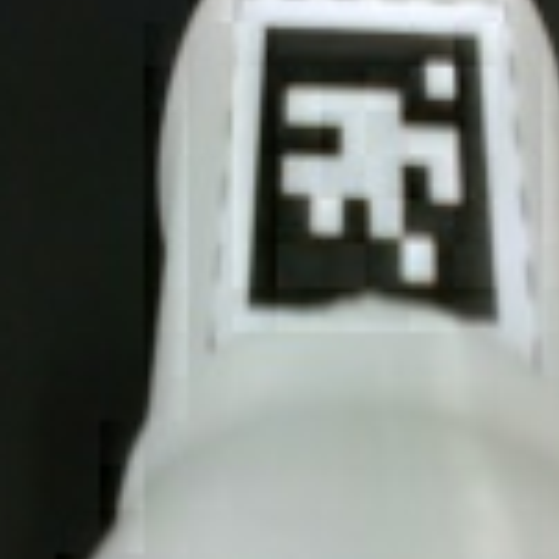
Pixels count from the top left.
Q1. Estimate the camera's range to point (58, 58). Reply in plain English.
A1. About 0.136m.

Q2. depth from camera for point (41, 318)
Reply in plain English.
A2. Around 0.122m.

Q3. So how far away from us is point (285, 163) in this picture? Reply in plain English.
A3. Approximately 0.066m.

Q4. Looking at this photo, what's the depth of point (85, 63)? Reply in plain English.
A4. Its depth is about 0.136m.

